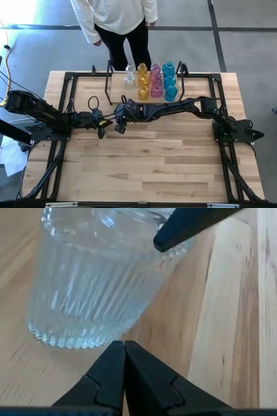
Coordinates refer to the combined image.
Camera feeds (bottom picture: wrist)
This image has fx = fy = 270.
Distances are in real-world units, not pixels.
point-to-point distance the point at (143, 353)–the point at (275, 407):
11 centimeters
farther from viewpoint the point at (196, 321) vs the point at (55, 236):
The point at (196, 321)
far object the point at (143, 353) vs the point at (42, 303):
The point at (42, 303)
